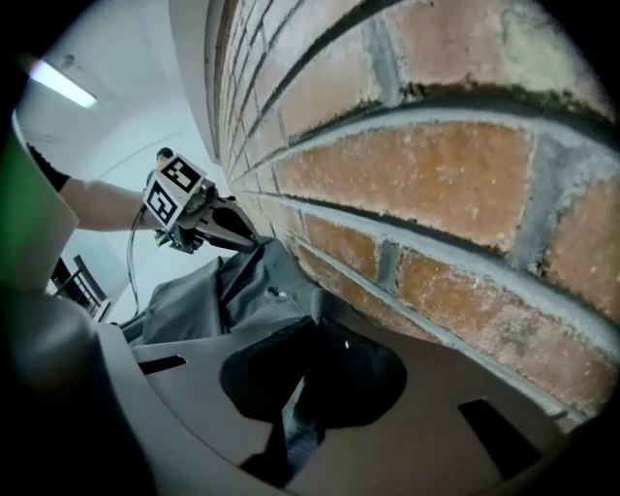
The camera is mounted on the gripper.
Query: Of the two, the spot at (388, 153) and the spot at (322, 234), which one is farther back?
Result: The spot at (322, 234).
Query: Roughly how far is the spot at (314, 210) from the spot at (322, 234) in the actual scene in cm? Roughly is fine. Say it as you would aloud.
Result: Three centimetres.
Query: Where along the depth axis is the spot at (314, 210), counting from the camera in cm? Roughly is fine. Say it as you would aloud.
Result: Fifteen centimetres.
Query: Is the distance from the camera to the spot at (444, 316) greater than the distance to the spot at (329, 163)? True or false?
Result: False.
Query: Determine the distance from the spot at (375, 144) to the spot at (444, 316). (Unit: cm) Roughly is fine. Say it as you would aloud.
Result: Eleven centimetres.
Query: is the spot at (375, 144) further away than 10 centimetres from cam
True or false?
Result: False.
